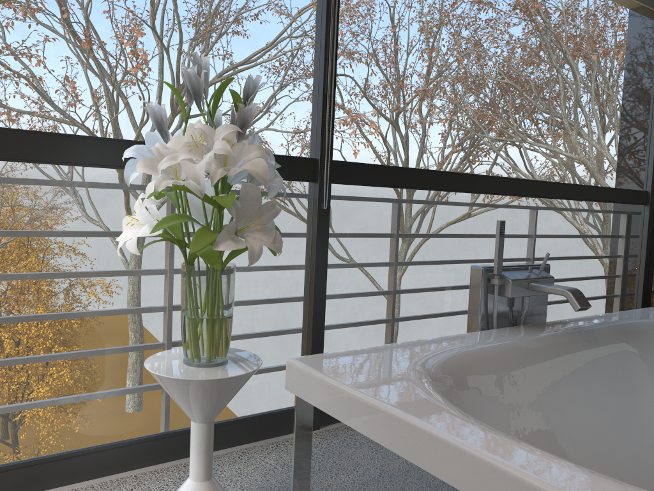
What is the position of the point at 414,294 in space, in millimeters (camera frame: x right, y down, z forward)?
(572, 355, 3691)

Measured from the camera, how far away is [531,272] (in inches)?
81.6

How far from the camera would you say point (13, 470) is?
1672mm

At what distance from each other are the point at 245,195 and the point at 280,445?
1145mm

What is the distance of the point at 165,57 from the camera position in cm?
351

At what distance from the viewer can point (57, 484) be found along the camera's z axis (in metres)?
1.74

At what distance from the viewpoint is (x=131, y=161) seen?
1.51m

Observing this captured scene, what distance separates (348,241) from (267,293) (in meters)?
0.60

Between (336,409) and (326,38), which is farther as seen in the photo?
(326,38)

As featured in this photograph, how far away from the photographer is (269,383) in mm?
3297

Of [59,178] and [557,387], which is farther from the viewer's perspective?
[59,178]

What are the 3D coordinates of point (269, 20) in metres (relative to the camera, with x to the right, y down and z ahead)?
(-0.37, -1.42, 3.67)

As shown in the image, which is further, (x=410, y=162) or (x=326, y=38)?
(x=410, y=162)

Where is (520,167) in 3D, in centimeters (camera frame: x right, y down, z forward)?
(147, -55, 428)

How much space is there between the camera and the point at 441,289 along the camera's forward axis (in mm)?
5223

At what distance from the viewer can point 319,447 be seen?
83.6 inches

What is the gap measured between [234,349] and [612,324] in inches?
57.2

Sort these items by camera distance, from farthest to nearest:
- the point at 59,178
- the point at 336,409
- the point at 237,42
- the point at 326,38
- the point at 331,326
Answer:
the point at 331,326, the point at 237,42, the point at 59,178, the point at 326,38, the point at 336,409

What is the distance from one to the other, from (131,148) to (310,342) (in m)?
1.09

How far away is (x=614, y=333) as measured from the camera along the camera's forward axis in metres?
2.11

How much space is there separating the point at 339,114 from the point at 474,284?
1.97 meters

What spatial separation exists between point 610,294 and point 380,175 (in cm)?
548

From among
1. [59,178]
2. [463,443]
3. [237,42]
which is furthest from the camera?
[237,42]
